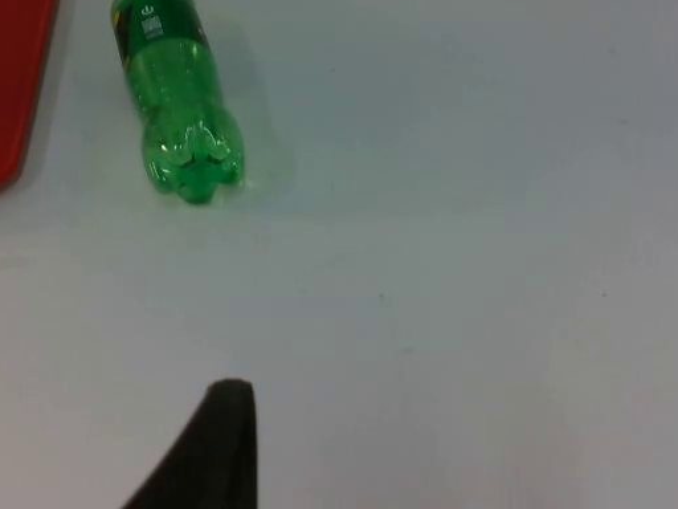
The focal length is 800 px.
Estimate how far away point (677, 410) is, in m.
0.413
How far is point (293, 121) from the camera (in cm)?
55.2
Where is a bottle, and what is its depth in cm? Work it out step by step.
Pixel: (191, 137)
Edges: (129, 82), (214, 61)
Span in the image = sqrt((214 - 129)**2 + (82 - 61)**2) = 88 px
True span ~ 5.6 cm
Depth = focal length * true span / span in the image = 800 * 5.6 / 88 = 50.9 cm
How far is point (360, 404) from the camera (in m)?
0.417
